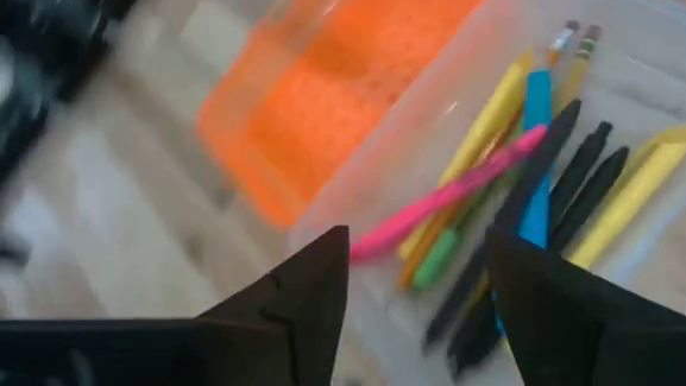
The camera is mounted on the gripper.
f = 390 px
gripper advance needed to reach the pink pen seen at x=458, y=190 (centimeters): 9.6
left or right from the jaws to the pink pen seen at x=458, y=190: right
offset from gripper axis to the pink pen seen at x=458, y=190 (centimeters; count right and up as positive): 3.0, -2.5
